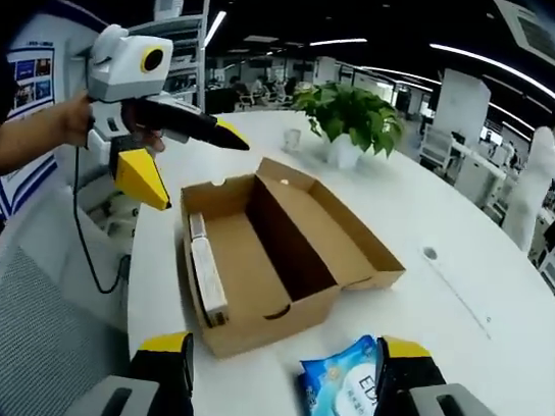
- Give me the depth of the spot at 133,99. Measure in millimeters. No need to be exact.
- 160 mm.
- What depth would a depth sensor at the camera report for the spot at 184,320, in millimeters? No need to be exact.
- 254 mm.
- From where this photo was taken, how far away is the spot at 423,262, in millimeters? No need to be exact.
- 370 mm.
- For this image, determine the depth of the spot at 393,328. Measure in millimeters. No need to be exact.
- 253 mm.
